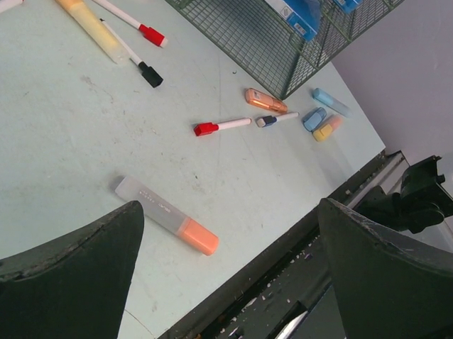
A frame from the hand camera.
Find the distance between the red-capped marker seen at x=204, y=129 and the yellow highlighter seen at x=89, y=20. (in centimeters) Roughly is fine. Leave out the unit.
18
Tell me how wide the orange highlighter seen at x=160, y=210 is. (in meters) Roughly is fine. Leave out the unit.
0.02
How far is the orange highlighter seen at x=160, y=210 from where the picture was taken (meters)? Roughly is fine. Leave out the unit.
0.30
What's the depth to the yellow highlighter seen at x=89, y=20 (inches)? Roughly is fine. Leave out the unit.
14
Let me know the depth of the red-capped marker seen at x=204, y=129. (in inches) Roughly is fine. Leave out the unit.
15
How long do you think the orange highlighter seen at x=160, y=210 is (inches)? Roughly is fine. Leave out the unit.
5
